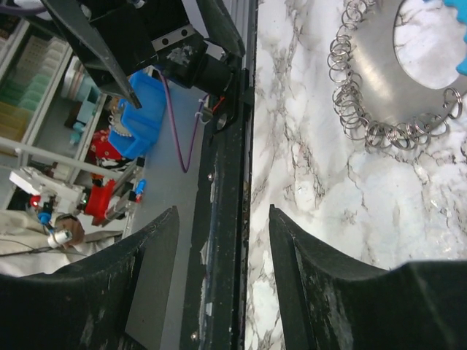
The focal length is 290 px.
The left/right displacement of the silver coil at (425, 127) relative to the tool tip is 15.3 centimetres to the right.
The gripper's remaining advance to be level with the silver coil at (425, 127) is 8.7 centimetres.
